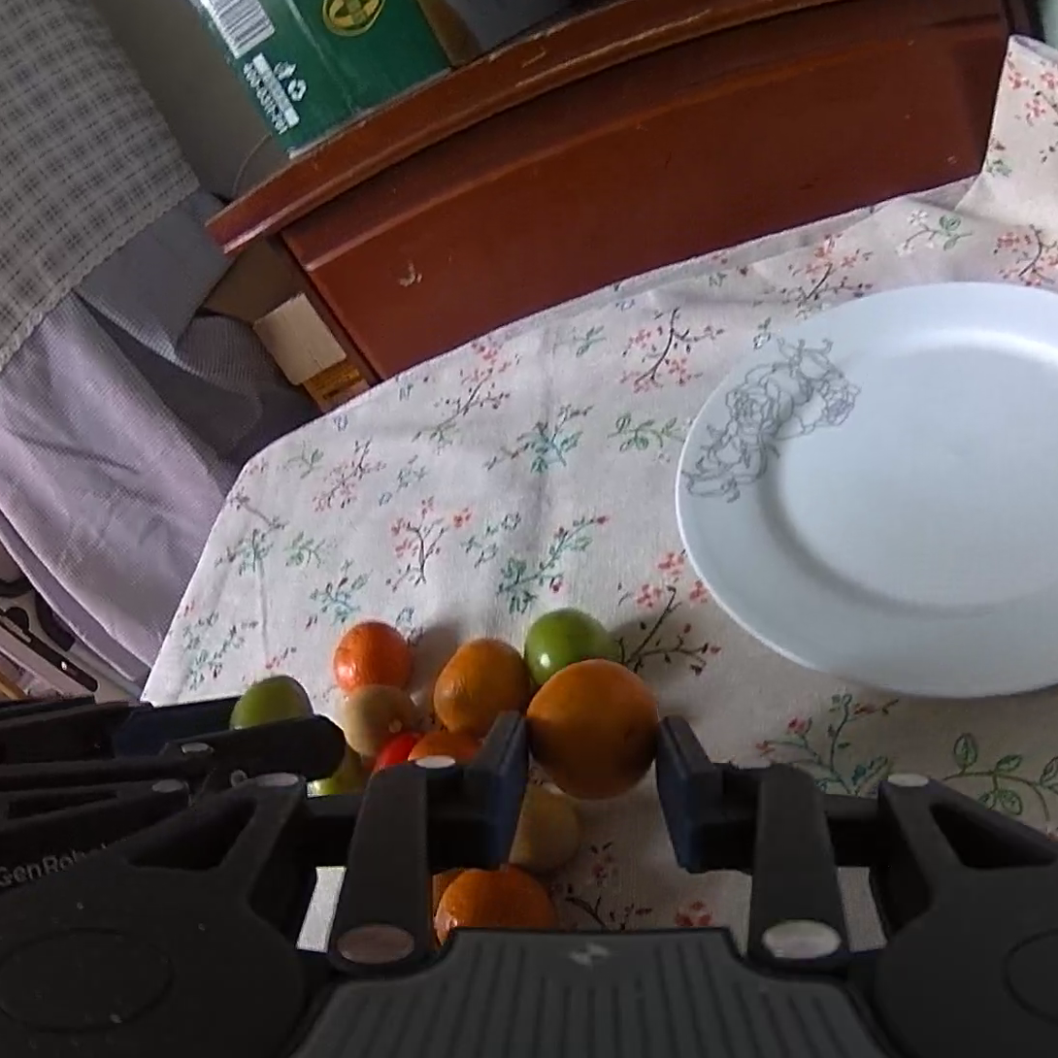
Question: If the orange near (594, 716) were perfectly sharp in this shot, would any blur on the green fruit near (561, 638) come from it being in front of the focus or behind the focus?
Options: behind the focus | in front of the focus
Answer: behind the focus

Question: For someone standing behind the camera and looking the same way, is the round white ceramic plate near (961, 489) to their left or right?
Options: left | right
Answer: right

Question: Towing the orange near (594, 716) and the green fruit near (561, 638) away from the lens together, is the green fruit near (561, 638) the trailing one?
Options: yes | no
Answer: no

